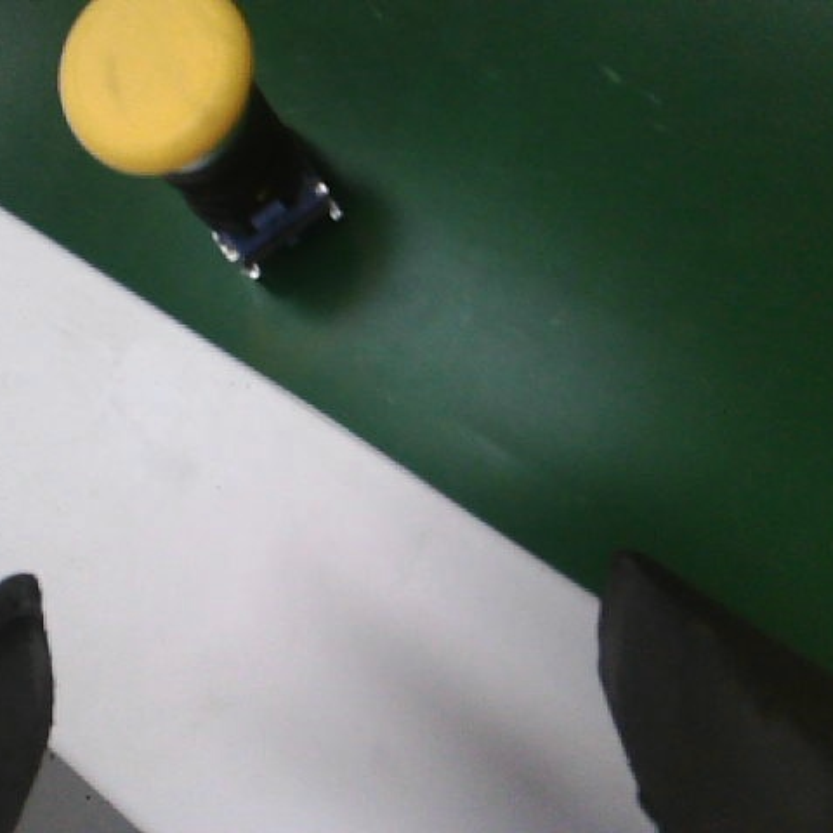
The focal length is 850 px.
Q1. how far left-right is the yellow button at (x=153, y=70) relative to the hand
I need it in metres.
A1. 0.032 metres left

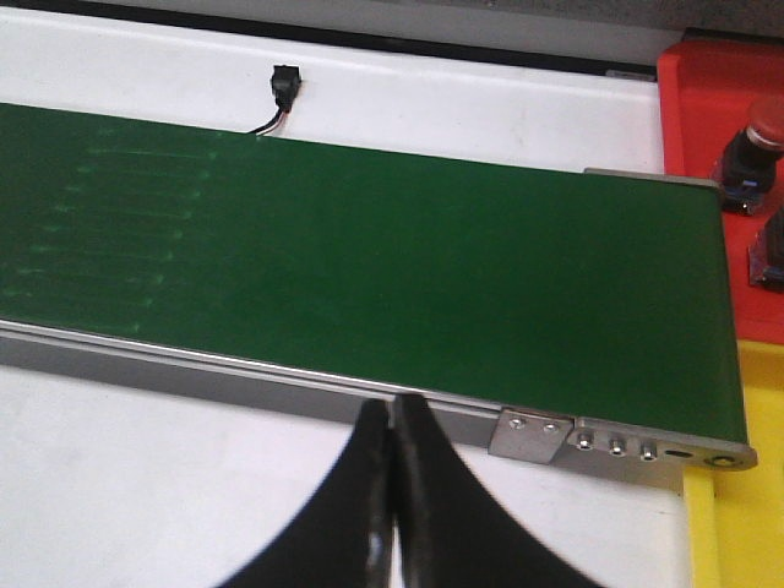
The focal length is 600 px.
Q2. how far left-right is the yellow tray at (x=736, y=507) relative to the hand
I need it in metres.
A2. 0.181 metres right

